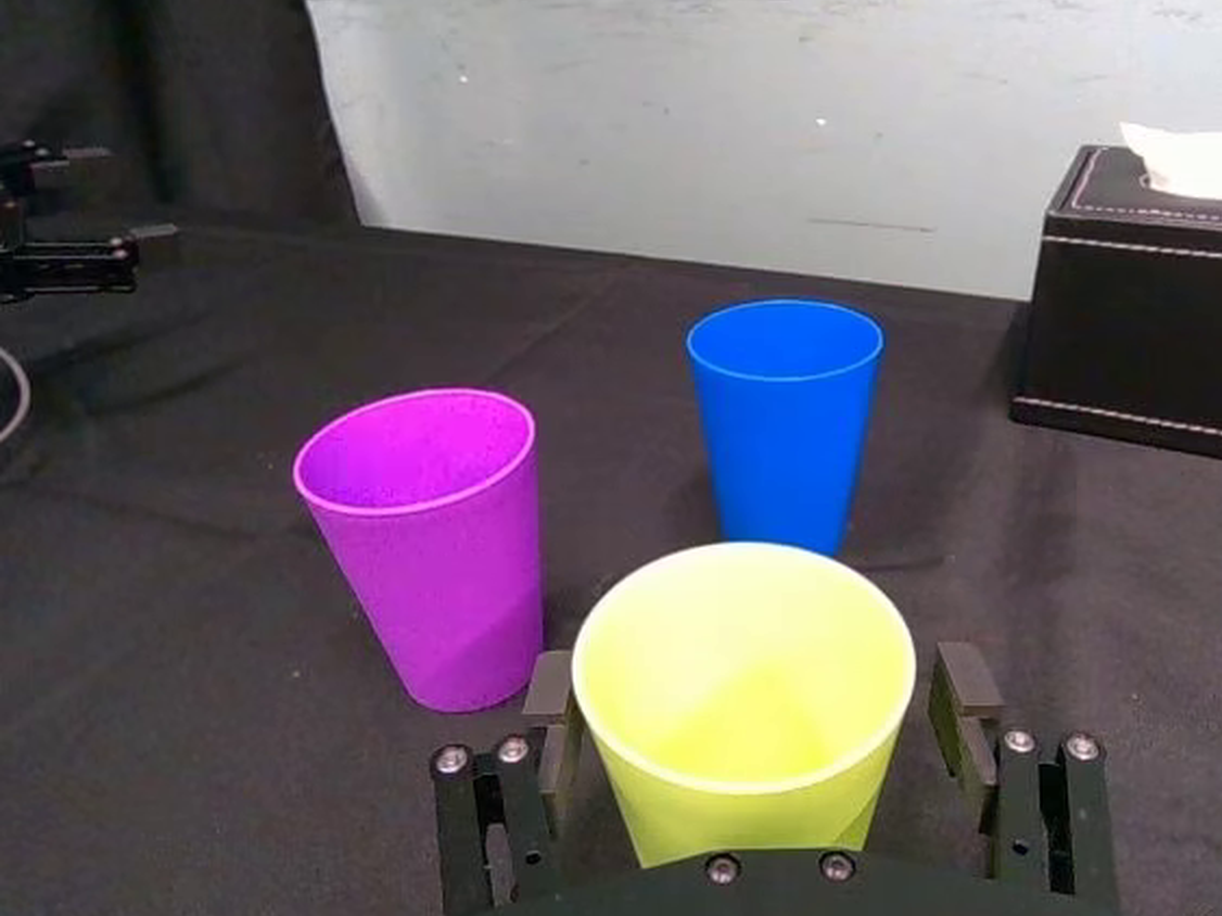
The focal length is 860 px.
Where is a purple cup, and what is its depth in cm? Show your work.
Location: (417, 485)
Edge pixels: (412, 394), (424, 705)
Apparent size = √((424 - 412)² + (705 - 394)²) = 311 px
Actual size ≈ 9.2 cm
Depth = focal length × actual size / apparent size = 860 × 9.2 / 311 = 25.4 cm
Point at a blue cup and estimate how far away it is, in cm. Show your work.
Location: (788, 485)
Edge pixels: (701, 410), (864, 433)
Apparent size = √((864 - 701)² + (433 - 410)²) = 165 px
Actual size ≈ 5.3 cm
Depth = focal length × actual size / apparent size = 860 × 5.3 / 165 = 27.6 cm
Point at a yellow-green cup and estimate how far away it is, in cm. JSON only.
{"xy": [745, 669], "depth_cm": 18.9}
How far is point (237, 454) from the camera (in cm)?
39.3
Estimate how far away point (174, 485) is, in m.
0.373
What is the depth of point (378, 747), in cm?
24.6
